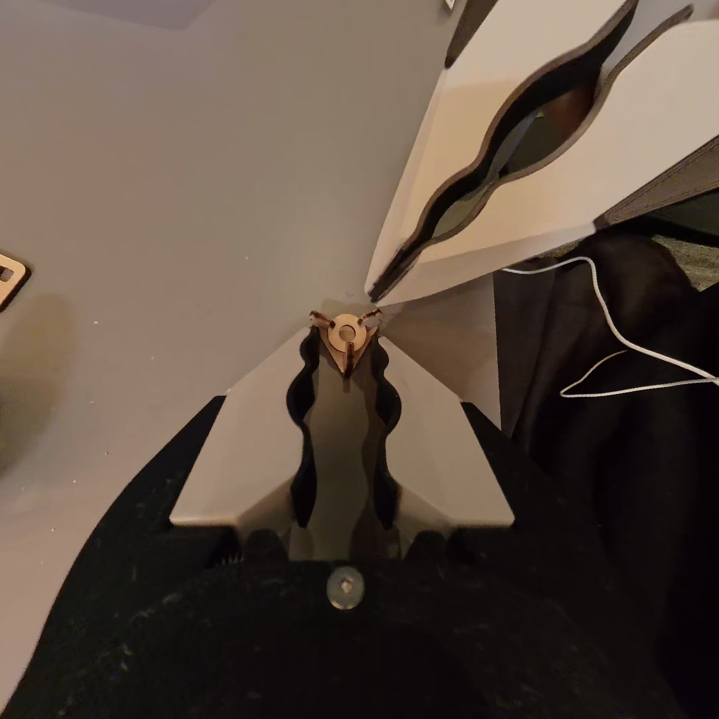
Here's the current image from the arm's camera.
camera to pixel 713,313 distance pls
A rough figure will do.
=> approximately 8 inches
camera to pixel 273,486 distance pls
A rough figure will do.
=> approximately 3 inches
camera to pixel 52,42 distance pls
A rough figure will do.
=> approximately 7 inches
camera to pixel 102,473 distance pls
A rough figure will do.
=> approximately 5 inches
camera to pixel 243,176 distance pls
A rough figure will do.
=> approximately 7 inches
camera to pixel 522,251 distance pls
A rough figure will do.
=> approximately 4 inches
